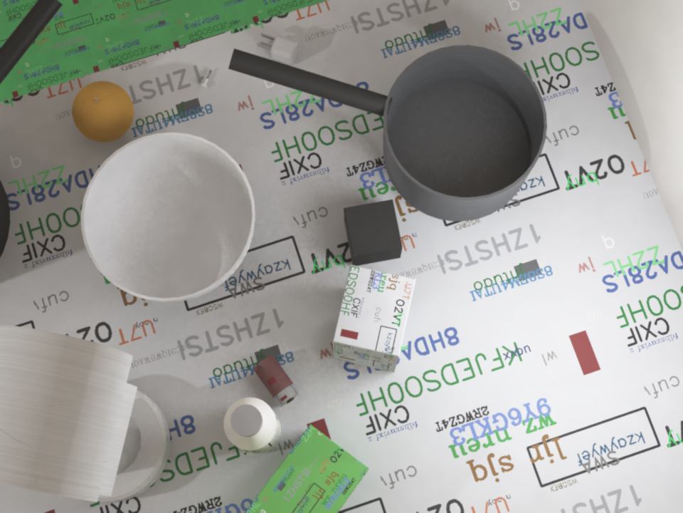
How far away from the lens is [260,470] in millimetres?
1206

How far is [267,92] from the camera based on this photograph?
1301mm

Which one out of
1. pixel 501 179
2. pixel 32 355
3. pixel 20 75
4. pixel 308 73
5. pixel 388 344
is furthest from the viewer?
pixel 20 75

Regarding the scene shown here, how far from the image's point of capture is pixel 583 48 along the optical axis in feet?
4.300

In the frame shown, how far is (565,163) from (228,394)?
451 mm

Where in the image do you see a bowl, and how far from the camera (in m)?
(168,217), 1.264 m

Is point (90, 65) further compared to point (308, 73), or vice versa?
point (90, 65)

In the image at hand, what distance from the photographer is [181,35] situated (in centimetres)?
209.8

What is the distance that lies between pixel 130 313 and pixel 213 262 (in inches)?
4.13

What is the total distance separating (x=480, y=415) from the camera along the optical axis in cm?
121.8

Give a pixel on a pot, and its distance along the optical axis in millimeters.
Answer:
(442,125), 1286 millimeters

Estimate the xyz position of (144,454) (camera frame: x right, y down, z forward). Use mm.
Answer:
(-202, 202, 1176)

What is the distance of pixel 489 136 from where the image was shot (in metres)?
1.283

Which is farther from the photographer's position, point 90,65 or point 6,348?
point 90,65

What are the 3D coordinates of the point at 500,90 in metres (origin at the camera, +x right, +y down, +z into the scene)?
(0.177, -0.185, 1.278)

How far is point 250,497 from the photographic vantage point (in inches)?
47.25

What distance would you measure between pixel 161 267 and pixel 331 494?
1.024 ft

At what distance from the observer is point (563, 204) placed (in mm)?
1269

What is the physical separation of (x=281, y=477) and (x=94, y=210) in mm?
344
